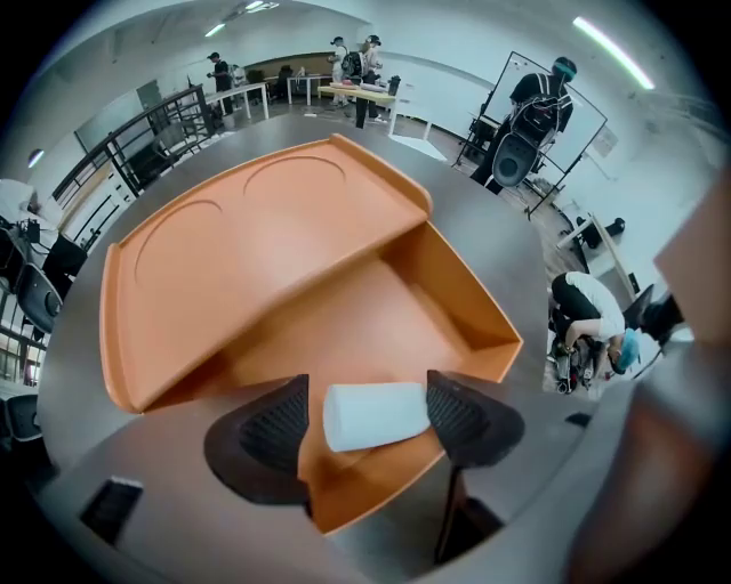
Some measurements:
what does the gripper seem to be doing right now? it seems to be putting a small white object into a box or taking it out.
The orange box at (471, 311) — depth? Tell me briefly. Depth: 13.6 centimeters.
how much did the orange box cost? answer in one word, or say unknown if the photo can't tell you unknown
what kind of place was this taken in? it's a big indoor room with white walls, like a lab or workshop, with several people around.
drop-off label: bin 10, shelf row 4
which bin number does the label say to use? the label says to use bin 10.
